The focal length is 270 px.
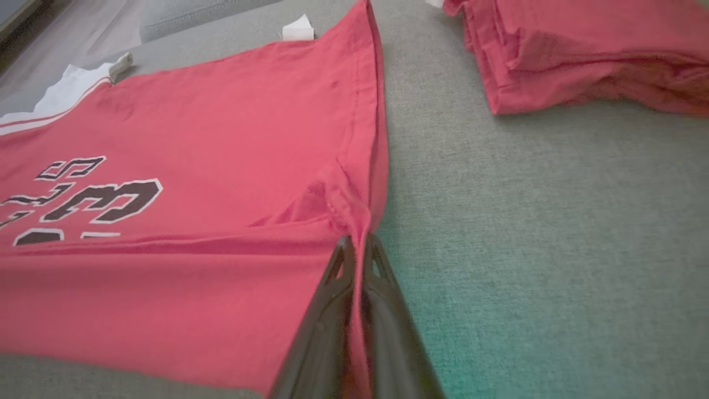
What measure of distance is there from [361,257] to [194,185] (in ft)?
0.440

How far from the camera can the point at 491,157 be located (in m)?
0.152

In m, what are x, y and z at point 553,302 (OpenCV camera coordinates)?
(0.088, 0.036, 0.120)

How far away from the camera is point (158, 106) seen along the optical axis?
222 mm

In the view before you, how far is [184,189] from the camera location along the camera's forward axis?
171 mm

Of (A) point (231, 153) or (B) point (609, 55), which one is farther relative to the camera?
(A) point (231, 153)

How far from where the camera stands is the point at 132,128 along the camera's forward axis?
214 millimetres

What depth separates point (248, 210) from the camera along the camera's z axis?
0.499ft

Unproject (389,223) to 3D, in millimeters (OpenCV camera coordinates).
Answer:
(18, 1, 147)

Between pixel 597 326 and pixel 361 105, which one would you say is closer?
pixel 597 326

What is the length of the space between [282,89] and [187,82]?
0.317 ft

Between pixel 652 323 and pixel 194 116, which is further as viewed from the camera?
pixel 194 116

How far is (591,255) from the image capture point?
12.4 centimetres

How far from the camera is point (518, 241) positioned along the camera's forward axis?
13.2 cm

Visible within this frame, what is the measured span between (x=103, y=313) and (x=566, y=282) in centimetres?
22.4

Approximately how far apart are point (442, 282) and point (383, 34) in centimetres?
20.1

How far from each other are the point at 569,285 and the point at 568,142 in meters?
0.080

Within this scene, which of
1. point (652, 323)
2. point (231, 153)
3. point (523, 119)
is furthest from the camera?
point (231, 153)

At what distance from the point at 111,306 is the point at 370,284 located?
143 mm

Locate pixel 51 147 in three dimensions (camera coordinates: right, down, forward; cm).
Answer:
(-26.6, -6.5, 22.6)

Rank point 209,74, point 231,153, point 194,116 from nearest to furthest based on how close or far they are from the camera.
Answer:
1. point 231,153
2. point 194,116
3. point 209,74

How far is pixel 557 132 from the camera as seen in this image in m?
0.151

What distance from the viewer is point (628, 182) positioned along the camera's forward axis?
0.133 metres
